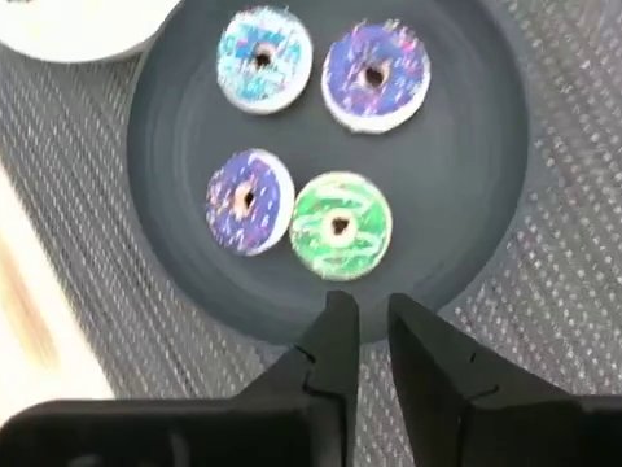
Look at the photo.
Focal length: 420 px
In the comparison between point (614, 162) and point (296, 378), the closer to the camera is point (296, 378).
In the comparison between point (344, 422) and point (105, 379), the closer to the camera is point (344, 422).
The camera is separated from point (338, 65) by 0.198m.
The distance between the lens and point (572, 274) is 0.193m.
